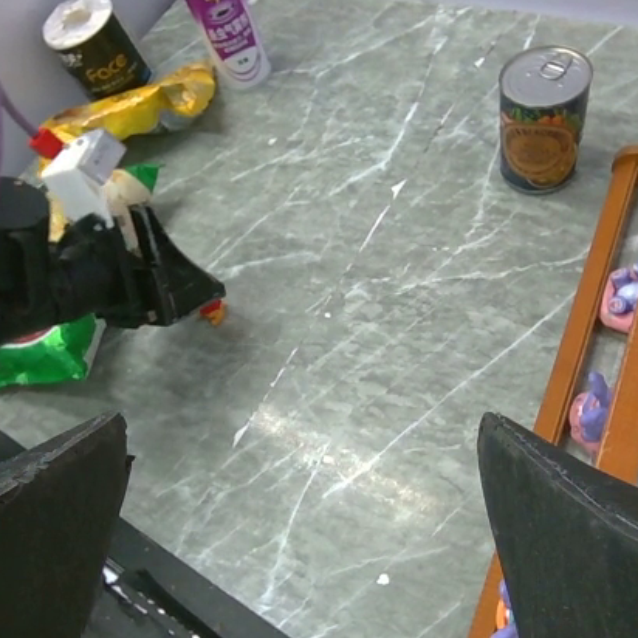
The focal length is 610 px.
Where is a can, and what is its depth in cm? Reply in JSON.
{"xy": [547, 81], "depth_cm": 50.5}
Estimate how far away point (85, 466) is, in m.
0.122
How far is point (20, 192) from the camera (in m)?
0.396
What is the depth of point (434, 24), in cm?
73.7
